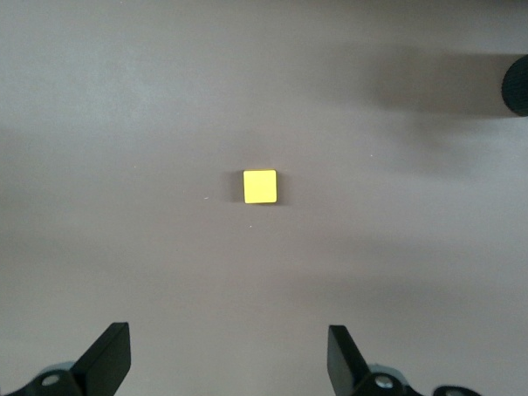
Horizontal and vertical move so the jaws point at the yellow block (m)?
0.025 meters right / 0.059 meters up.

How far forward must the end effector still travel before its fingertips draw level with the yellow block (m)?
0.368 meters.

